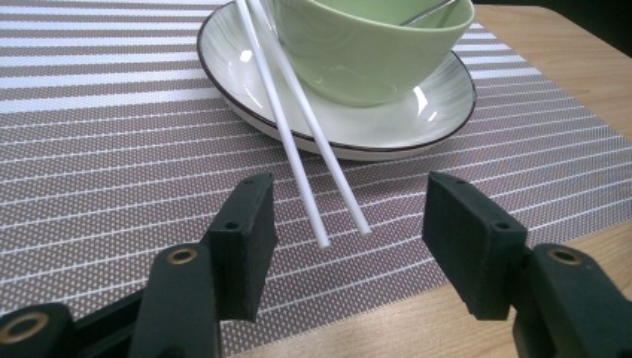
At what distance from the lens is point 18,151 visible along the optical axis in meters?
0.160

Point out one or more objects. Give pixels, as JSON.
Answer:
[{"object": "plate", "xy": [246, 96]}]

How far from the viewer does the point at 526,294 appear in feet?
0.220

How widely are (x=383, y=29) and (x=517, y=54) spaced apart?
0.859 feet

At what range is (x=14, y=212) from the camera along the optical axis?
140 mm

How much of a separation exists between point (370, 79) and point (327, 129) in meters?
0.038

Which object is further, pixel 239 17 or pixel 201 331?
pixel 239 17

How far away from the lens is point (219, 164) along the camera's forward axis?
17.5cm

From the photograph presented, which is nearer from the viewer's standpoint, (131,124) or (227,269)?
(227,269)

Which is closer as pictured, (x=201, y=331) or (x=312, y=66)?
(x=201, y=331)

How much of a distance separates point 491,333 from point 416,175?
0.090m

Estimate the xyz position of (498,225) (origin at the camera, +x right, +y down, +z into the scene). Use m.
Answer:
(0.041, 0.011, 0.073)

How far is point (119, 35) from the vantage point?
0.778 feet

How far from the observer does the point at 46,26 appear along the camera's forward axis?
22.9 centimetres

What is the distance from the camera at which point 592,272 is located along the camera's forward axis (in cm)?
6.1

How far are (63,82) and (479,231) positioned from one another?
23.8 cm

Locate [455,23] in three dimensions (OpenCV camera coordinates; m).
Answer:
(0.084, -0.094, 0.194)

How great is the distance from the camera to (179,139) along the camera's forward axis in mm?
182
